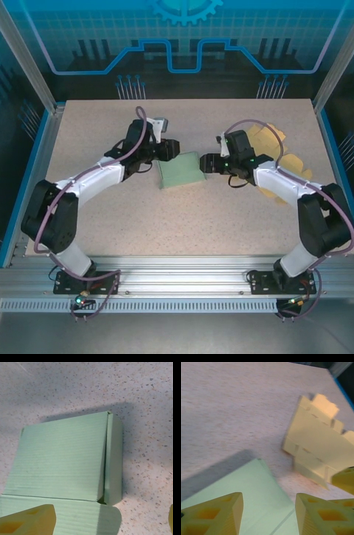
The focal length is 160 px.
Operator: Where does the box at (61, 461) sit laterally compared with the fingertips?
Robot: For the box at (61, 461): 5.9 centimeters left.
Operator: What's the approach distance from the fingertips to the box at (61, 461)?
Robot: 9.2 centimeters in the pointing direction.
